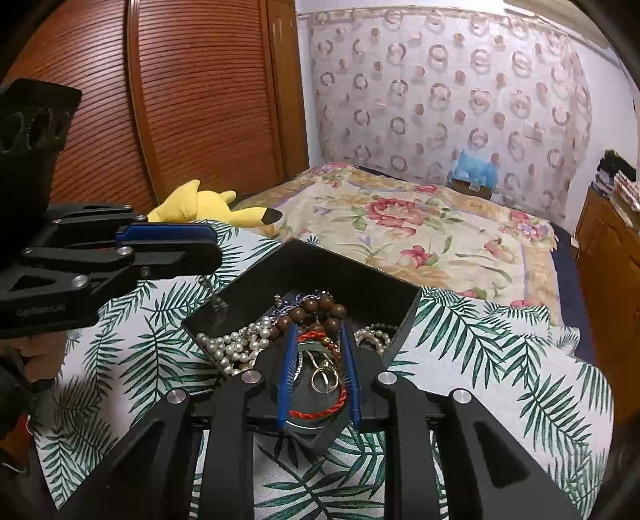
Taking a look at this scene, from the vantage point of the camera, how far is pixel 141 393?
0.167 metres

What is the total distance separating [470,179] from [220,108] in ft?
5.302

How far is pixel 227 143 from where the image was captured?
0.967 m

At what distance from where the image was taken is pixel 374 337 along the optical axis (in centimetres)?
19.0

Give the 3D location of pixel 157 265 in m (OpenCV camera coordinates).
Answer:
(-0.071, -0.002, 0.092)

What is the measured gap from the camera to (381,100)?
1556mm

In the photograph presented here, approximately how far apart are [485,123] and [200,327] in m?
1.977

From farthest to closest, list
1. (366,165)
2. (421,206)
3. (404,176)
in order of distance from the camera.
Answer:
(366,165) → (404,176) → (421,206)

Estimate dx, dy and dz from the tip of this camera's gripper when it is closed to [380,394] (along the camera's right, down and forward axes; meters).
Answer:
(0.020, 0.005, -0.056)

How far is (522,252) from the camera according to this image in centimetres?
70.9

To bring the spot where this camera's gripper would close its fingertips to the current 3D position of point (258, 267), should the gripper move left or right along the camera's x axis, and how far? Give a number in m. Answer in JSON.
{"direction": "left", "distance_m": 0.052}

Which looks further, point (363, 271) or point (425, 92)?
point (425, 92)

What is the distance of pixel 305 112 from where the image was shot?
6.414ft

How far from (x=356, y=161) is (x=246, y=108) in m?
1.271

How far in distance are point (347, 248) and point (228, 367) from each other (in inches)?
26.07

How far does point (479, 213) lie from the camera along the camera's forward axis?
3.034ft

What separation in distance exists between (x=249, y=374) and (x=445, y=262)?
75.5 centimetres

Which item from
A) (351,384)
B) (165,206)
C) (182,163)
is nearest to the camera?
(351,384)

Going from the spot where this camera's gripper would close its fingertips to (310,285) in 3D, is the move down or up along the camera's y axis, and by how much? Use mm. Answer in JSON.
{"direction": "up", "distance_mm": 22}

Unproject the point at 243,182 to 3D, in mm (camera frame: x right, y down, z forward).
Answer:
(-370, -431, 1128)

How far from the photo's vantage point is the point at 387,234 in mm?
846

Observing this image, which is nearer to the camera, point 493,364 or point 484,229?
point 493,364

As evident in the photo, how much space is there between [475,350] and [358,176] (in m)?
1.248

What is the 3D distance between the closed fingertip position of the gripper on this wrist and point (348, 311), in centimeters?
9.3

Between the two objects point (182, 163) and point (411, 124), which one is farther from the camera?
point (411, 124)

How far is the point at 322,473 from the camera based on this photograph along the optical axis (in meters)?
0.122

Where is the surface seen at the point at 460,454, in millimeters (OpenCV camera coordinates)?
(39, 51, 45)
